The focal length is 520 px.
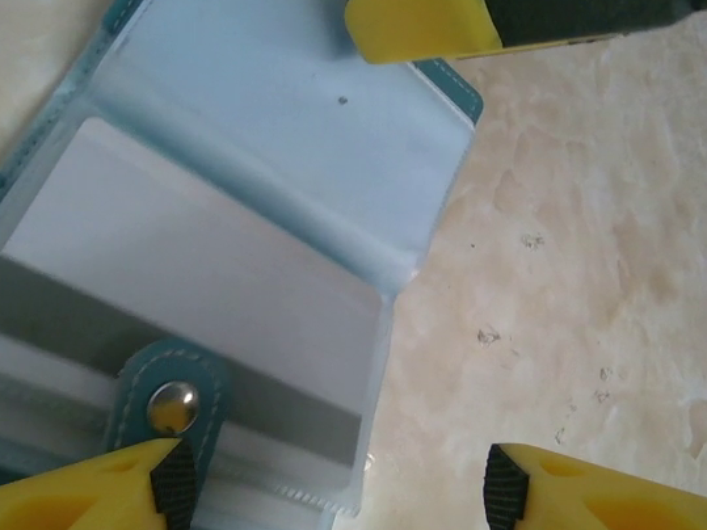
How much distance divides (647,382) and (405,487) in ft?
0.545

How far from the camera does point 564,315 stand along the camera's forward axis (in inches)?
8.69

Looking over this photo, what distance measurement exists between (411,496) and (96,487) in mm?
104

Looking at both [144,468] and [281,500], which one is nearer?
[144,468]

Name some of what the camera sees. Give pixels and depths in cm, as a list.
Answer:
- holder (280, 117): 13.0 cm
- metal snap (172, 407): 9.3 cm
- white-grey card (188, 274): 10.6 cm

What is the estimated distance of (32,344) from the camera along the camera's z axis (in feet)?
0.286

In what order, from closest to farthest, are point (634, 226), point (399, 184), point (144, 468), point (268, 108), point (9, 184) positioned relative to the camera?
point (144, 468)
point (9, 184)
point (268, 108)
point (399, 184)
point (634, 226)

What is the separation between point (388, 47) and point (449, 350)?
0.097 meters

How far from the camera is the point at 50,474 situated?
0.073 meters

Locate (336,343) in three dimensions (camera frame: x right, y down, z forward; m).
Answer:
(-0.004, 0.019, 0.126)

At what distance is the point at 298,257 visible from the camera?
0.125 metres

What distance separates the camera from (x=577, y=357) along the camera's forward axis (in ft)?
0.726

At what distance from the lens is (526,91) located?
237mm

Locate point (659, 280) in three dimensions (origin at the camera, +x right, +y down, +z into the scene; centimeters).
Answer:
(16.7, 0.8, 28.5)

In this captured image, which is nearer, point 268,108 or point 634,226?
point 268,108

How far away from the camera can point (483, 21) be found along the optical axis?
105 mm

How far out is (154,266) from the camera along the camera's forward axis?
102 mm

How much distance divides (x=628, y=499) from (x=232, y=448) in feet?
0.232
